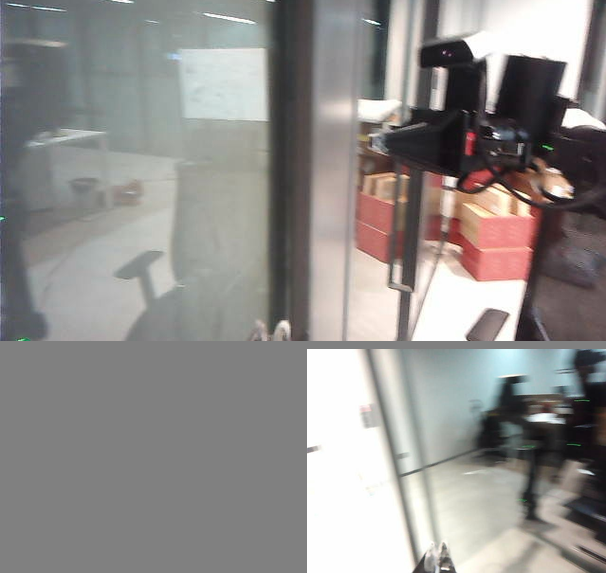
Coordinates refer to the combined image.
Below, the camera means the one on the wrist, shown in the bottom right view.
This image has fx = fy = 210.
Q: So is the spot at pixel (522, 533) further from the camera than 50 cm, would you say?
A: yes
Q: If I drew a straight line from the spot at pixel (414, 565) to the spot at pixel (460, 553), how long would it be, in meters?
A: around 0.240 m
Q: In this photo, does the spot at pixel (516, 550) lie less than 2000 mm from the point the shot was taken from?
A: yes
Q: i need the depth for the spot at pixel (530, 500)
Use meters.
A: around 1.049 m
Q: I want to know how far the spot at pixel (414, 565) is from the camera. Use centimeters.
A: around 79.7 cm
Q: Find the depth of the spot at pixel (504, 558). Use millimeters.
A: around 913 mm
